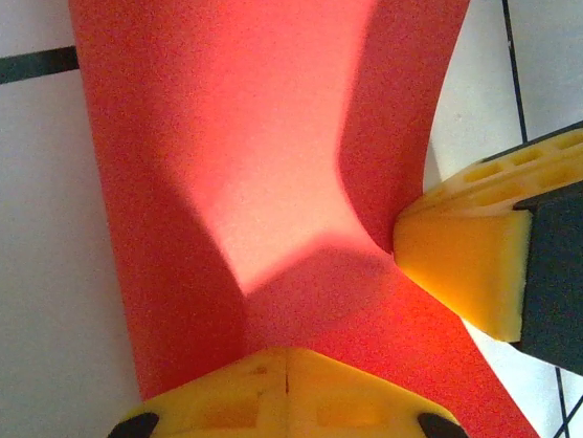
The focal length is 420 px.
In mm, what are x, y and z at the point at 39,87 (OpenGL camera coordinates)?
(-43, 23, -69)

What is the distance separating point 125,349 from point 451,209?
0.084 m

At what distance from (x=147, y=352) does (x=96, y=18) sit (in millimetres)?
63

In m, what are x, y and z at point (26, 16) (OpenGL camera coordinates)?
(-0.044, 0.034, -0.067)

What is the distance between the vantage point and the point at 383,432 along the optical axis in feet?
0.199

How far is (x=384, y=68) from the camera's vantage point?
4.51 inches

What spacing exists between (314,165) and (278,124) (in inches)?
0.56

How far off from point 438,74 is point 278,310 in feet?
0.294

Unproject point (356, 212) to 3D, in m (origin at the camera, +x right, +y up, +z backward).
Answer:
(0.017, 0.002, -0.111)

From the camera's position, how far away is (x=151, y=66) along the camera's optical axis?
75 mm

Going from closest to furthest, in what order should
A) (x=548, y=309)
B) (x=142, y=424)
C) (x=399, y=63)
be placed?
1. (x=142, y=424)
2. (x=548, y=309)
3. (x=399, y=63)

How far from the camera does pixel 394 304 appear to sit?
11.9cm

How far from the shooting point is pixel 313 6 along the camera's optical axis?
95 millimetres

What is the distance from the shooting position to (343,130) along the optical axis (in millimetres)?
107

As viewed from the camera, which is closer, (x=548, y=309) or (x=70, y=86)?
(x=70, y=86)

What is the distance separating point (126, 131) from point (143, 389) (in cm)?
5.1

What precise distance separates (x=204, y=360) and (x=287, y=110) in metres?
0.058

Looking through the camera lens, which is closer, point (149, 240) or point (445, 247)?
point (149, 240)

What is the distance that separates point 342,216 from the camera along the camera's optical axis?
108 mm

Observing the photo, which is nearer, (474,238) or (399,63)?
(474,238)

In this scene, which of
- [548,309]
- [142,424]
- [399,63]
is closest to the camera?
[142,424]

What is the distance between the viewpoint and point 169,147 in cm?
7.8

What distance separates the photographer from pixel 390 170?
0.392ft
